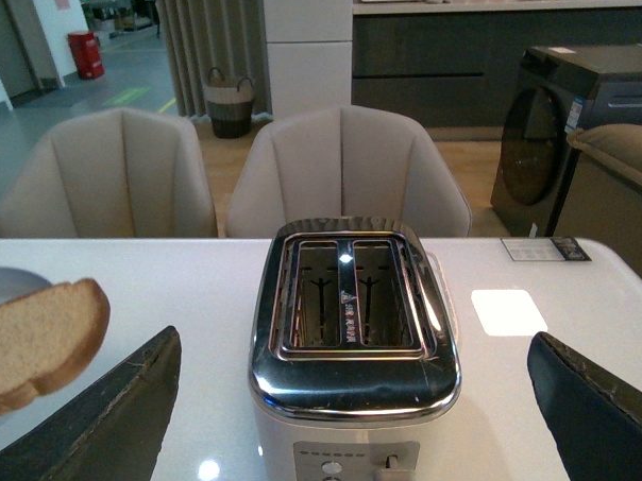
> Straight-line distance, the card at (545, 250) to the bread at (32, 340)?
Options: 75.5 centimetres | 140.1 centimetres
75.5 centimetres
> Point (627, 372) — depth?
Options: 31.6 centimetres | 11.4 centimetres | 52.5 centimetres | 19.0 centimetres
52.5 centimetres
> In terms of depth, which comes first from the camera: the bread at (32, 340) or the card at (545, 250)?
Options: the bread | the card
the bread
